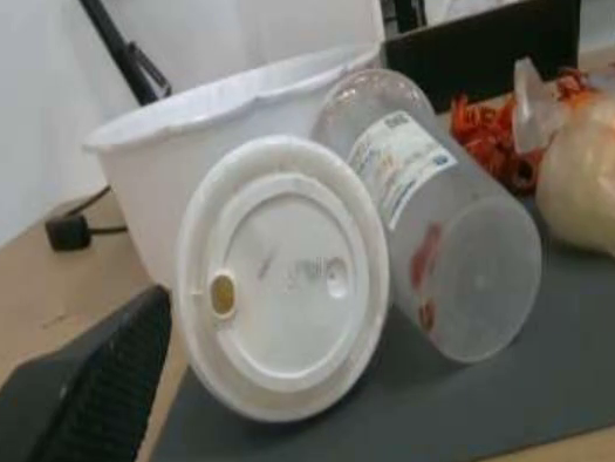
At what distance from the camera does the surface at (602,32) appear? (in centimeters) Approx. 273.3 cm.
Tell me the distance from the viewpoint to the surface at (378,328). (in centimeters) Approx. 24.0 cm.
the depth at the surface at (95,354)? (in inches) Approx. 3.7 in.
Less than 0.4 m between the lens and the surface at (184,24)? No.
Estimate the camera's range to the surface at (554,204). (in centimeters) Approx. 29.3 cm.
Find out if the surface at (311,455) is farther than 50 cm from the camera No.
